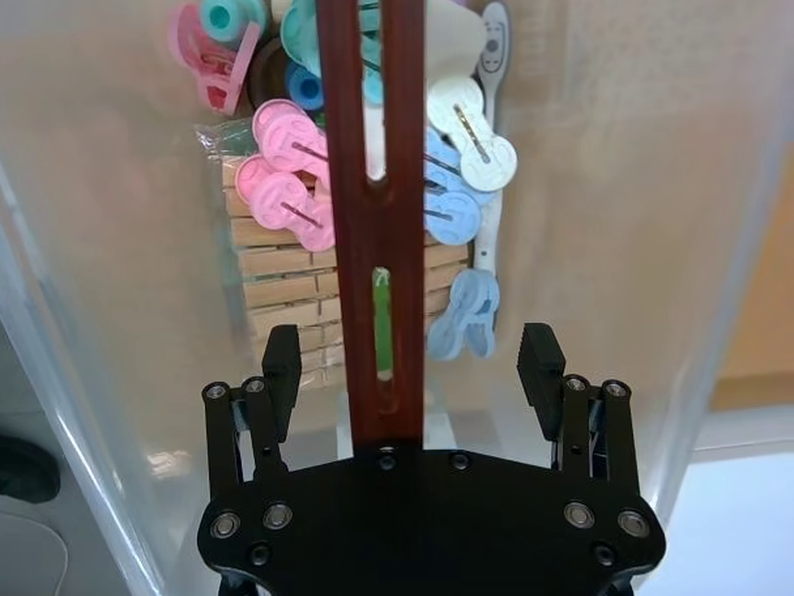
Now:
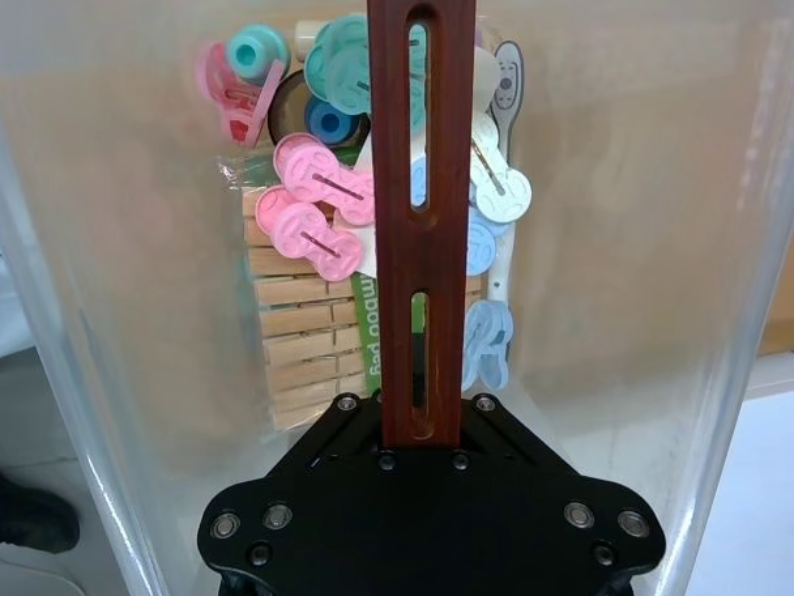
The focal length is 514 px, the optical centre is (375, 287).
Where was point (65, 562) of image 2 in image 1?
[45, 512]
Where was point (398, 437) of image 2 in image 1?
on the gripper
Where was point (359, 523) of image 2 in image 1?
on the gripper
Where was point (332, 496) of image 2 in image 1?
on the gripper
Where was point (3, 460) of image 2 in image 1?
out of view
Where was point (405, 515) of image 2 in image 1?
on the gripper
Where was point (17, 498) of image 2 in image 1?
out of view
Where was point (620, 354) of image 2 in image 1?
[661, 389]
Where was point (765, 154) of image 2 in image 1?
out of view
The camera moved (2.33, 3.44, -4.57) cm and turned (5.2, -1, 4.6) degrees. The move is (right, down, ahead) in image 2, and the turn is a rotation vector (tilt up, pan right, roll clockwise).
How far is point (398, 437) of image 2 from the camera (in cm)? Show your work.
Match in image 1: it moves with the camera, so can't triangulate
Estimated depth ≈ 12.9 cm
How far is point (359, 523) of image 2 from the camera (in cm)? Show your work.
Match in image 1: it moves with the camera, so can't triangulate
Estimated depth ≈ 10.8 cm
